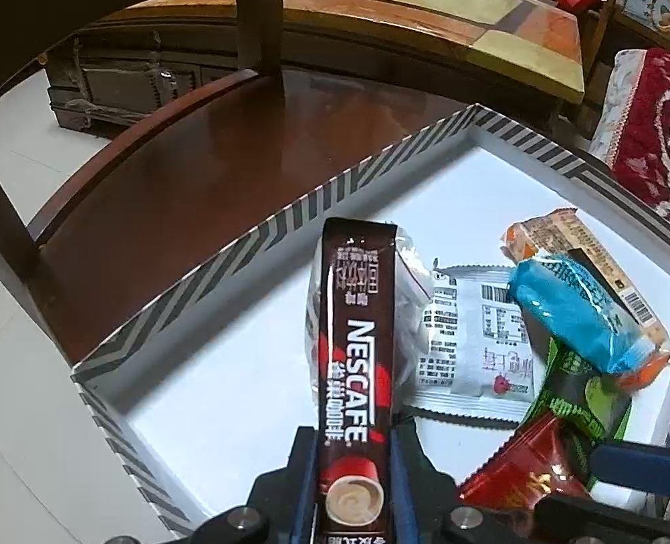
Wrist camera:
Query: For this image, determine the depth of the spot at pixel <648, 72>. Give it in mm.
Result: roughly 420 millimeters
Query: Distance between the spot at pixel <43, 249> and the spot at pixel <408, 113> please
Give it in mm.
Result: roughly 322 millimeters
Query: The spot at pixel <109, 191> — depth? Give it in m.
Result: roughly 0.278 meters
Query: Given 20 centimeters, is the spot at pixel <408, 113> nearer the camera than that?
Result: nope
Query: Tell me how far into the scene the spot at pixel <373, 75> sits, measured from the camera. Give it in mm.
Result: roughly 608 millimeters
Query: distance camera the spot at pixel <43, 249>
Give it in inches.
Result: roughly 9.5 inches
